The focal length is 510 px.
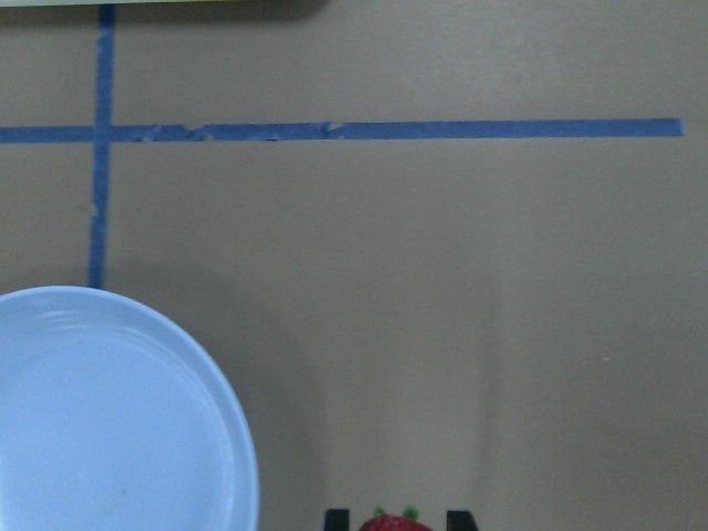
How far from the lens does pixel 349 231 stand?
0.939 feet

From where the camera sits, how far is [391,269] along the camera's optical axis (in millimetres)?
283

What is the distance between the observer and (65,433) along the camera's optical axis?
0.280 meters

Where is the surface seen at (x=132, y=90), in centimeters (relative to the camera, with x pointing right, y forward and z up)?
(-13.1, 30.1, 10.2)

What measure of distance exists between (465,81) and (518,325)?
0.461 ft

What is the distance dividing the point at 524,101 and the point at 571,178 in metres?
0.051

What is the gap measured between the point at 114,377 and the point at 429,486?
7.12 inches

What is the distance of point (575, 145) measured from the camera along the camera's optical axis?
0.932 feet

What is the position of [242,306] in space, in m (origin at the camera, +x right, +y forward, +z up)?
(-0.063, 0.285, -0.024)

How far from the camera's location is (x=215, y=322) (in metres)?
0.284

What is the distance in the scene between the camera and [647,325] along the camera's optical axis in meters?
0.273

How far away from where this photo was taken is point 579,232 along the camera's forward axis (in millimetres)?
279

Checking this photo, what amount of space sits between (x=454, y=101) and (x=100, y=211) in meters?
0.212

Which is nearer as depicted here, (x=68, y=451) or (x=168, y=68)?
(x=68, y=451)

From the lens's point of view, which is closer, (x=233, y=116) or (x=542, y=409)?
(x=542, y=409)

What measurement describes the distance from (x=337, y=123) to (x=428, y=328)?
126 mm

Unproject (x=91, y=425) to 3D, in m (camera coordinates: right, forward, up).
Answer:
(-0.145, 0.280, -0.089)

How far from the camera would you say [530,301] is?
27.7 cm

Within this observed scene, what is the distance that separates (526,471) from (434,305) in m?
0.099

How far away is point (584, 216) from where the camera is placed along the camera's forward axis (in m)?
0.280
